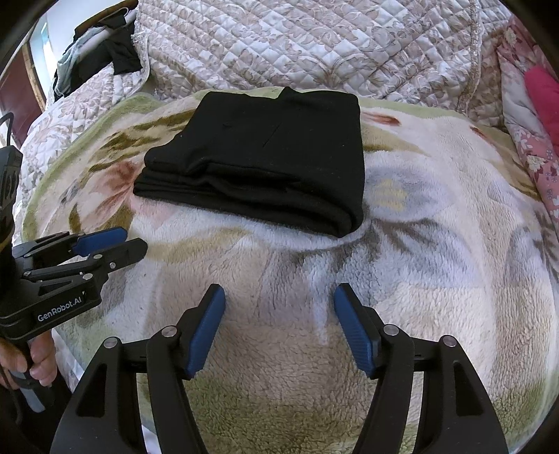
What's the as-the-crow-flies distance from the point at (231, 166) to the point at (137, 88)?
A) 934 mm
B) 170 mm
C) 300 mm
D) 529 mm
D
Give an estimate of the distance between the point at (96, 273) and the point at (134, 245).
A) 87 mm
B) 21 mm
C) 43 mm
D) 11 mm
C
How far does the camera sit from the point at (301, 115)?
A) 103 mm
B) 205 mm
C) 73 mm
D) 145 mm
B
